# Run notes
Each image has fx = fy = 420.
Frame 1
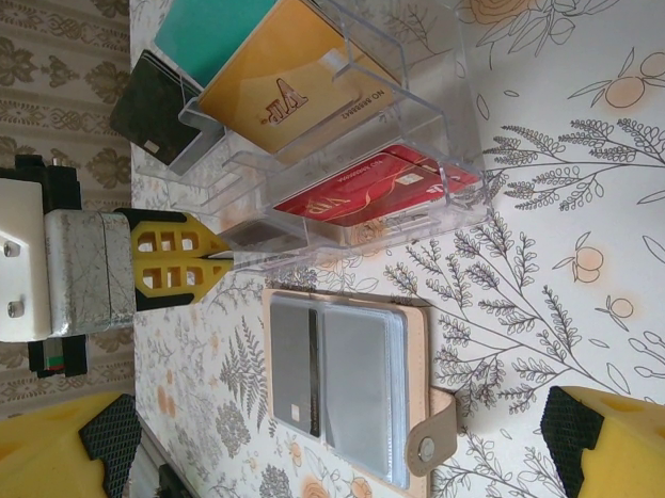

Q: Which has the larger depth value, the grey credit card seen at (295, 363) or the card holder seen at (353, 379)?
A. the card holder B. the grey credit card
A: B. the grey credit card
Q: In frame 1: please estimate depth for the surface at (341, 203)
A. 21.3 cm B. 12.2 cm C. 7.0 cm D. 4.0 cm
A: A. 21.3 cm
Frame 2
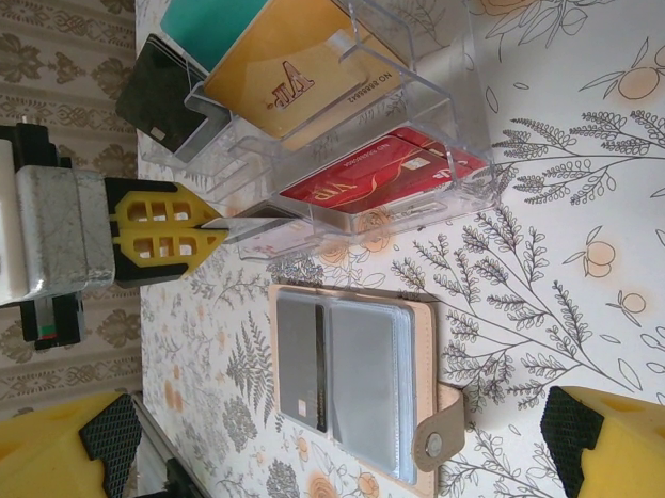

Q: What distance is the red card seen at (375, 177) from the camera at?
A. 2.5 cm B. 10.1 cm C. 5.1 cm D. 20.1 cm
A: D. 20.1 cm
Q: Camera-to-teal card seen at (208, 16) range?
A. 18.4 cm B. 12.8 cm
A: A. 18.4 cm
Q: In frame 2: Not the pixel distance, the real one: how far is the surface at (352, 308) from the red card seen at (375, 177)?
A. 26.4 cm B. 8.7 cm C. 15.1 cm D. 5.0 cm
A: B. 8.7 cm
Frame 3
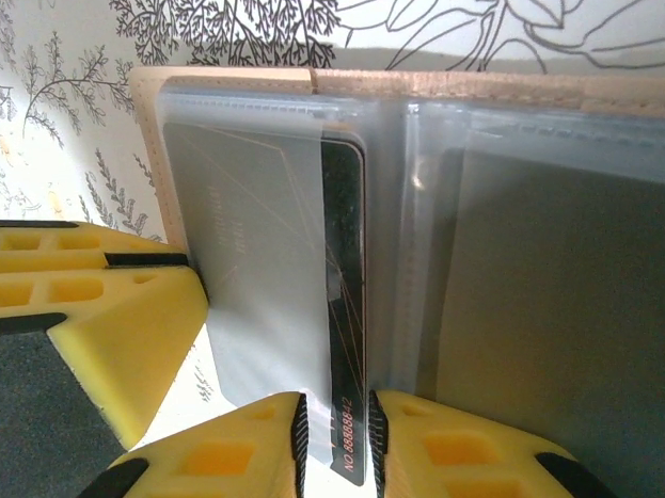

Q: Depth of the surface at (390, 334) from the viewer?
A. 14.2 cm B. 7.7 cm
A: B. 7.7 cm
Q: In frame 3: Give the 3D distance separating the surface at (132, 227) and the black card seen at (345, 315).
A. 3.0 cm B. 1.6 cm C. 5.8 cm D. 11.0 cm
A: D. 11.0 cm
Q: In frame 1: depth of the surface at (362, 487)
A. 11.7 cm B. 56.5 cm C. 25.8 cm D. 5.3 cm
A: C. 25.8 cm
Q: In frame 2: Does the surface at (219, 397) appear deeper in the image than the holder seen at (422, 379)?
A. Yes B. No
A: A. Yes
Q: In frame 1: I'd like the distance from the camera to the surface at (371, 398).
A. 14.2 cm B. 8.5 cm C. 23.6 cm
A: C. 23.6 cm
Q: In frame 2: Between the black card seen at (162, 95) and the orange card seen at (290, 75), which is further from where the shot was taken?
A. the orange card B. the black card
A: B. the black card
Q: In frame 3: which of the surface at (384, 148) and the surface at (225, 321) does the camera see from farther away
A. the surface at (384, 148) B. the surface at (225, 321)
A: B. the surface at (225, 321)
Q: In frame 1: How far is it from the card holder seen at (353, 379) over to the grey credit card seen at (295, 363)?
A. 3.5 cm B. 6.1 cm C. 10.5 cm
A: B. 6.1 cm
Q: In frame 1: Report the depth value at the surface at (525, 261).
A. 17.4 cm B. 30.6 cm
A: A. 17.4 cm
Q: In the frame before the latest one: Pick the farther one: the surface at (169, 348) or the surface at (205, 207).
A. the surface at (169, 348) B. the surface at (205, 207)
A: A. the surface at (169, 348)
